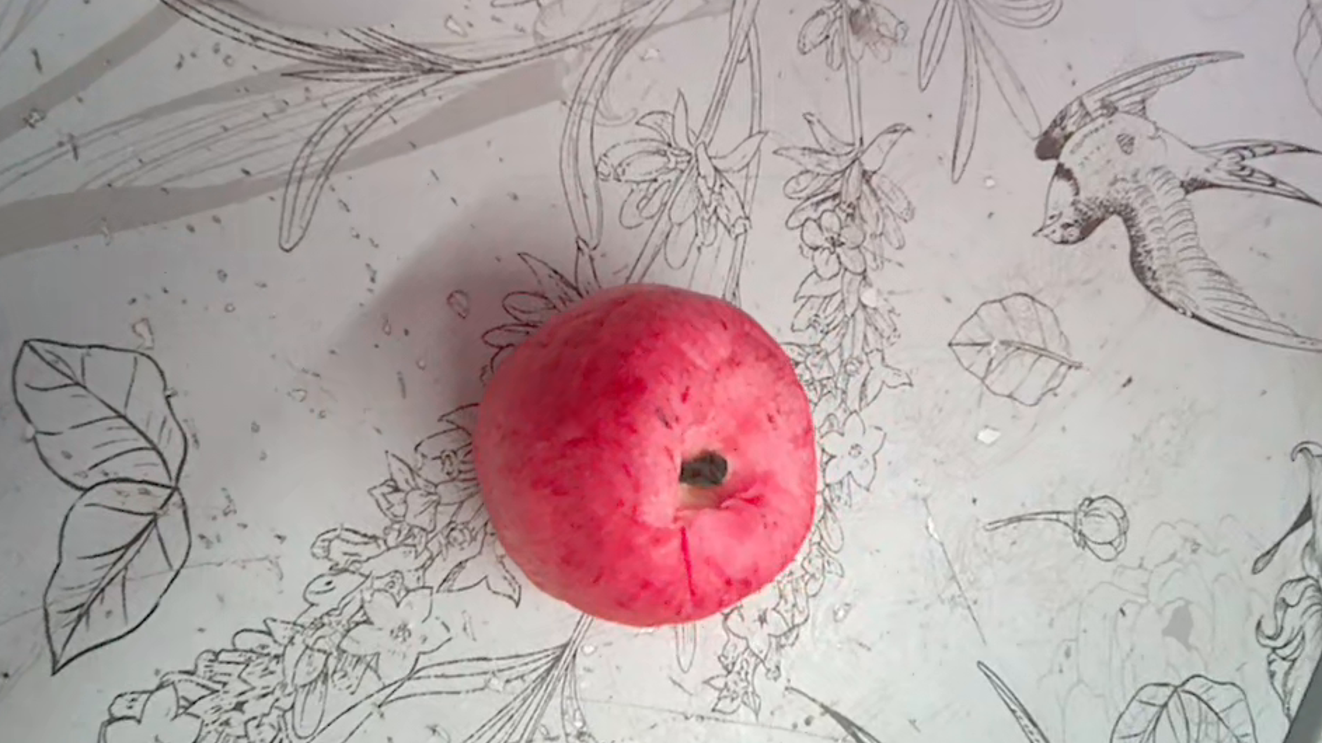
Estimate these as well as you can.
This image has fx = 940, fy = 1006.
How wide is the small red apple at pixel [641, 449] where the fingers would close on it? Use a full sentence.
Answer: Side to side, the width of the small red apple at pixel [641, 449] is about 69 millimeters.
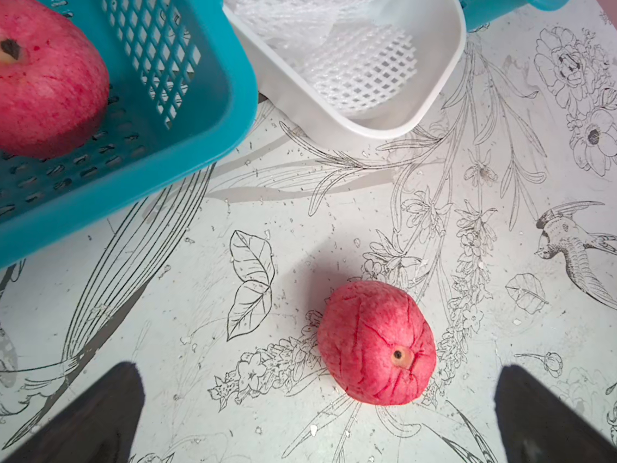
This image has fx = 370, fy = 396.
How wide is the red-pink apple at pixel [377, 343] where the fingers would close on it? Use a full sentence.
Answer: Side to side, the width of the red-pink apple at pixel [377, 343] is about 70 millimeters.
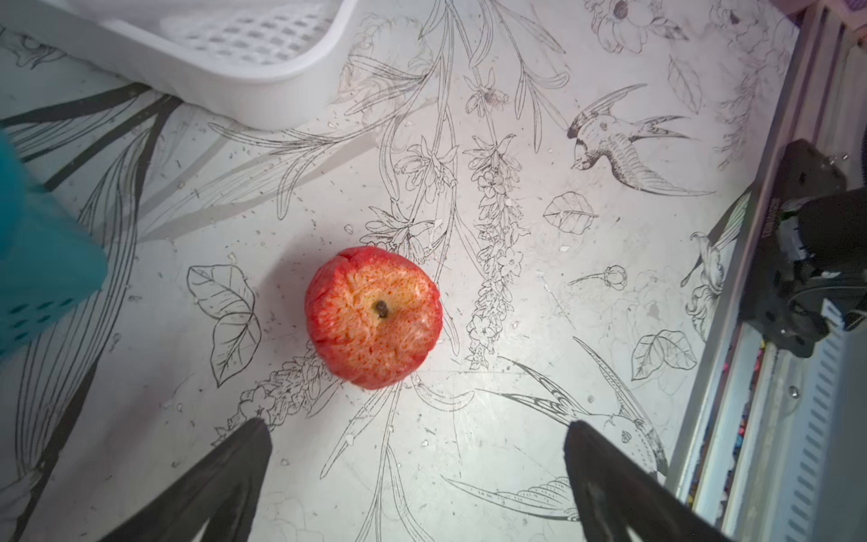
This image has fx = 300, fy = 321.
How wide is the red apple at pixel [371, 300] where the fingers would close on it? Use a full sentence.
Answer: Side to side, the width of the red apple at pixel [371, 300] is about 58 millimeters.
